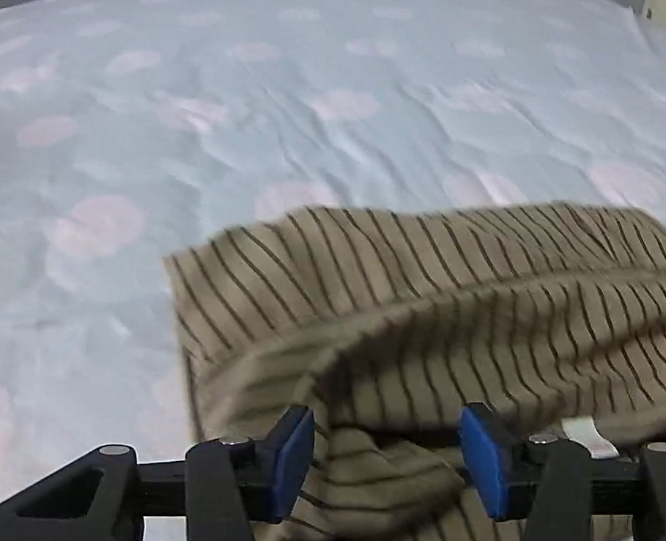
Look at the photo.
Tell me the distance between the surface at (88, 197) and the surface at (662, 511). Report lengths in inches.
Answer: 15.4 inches
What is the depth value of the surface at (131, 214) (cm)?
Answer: 35.5 centimetres
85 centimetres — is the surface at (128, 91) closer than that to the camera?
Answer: yes
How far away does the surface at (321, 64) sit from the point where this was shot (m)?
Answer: 0.568 metres
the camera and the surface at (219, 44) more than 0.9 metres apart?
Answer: no
